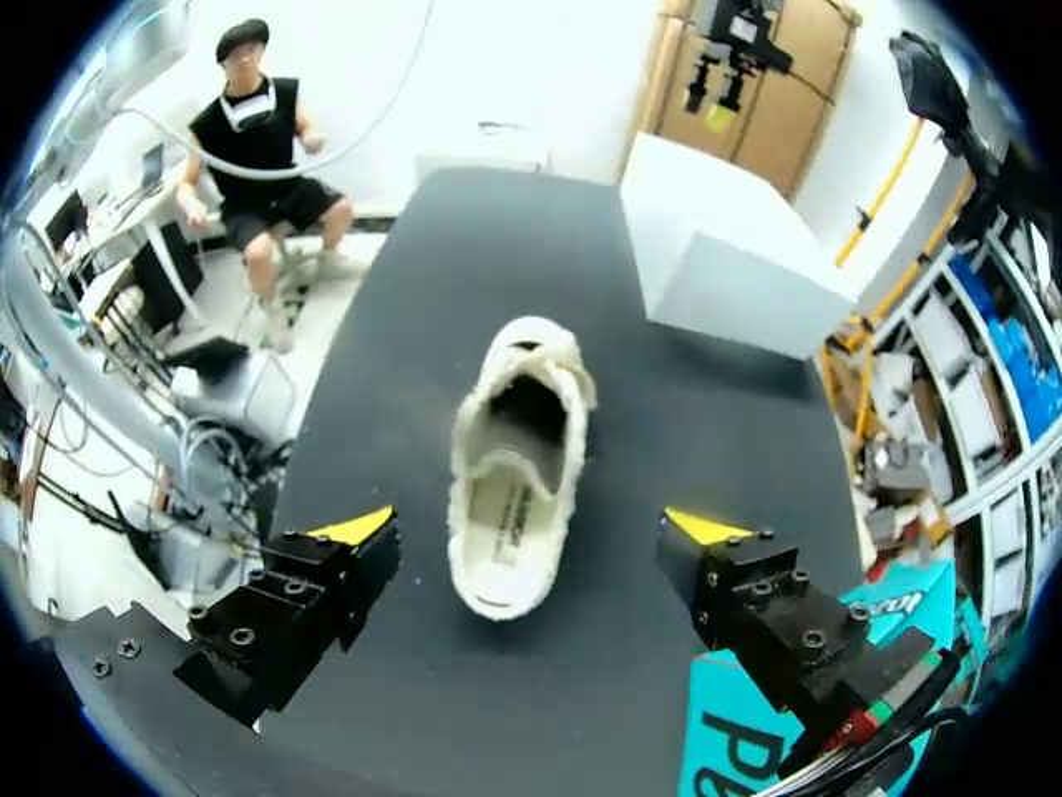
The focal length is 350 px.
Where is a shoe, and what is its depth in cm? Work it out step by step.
Position in the image: (520, 465)
Edges: (449, 455), (578, 481)
Size in pixels = √((578 - 449)² + (481 - 455)²) = 132 px
Real size ≈ 8.3 cm
Distance from the camera = focal length × real size / size in pixels = 350 × 8.3 / 132 = 22.0 cm
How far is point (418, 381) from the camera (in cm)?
33.5
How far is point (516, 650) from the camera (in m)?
0.220
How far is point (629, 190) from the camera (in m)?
0.549
